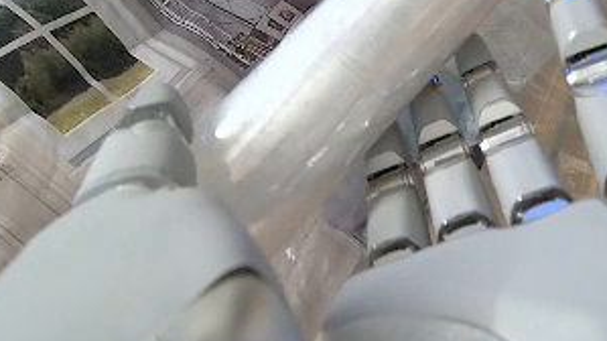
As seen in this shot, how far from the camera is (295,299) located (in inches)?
24.34

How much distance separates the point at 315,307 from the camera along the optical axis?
62.0cm

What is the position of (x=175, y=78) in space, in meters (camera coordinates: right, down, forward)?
(-0.194, -0.138, 0.753)

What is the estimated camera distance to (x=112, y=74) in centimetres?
72.3

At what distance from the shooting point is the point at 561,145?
0.47 metres

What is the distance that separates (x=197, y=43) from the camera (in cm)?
79.9

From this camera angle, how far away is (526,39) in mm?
769

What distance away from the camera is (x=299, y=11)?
0.86 m

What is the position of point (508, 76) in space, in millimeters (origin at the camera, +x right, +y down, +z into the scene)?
(413, -173, 836)

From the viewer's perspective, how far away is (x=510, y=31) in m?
0.78

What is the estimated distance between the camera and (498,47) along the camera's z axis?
0.81 metres
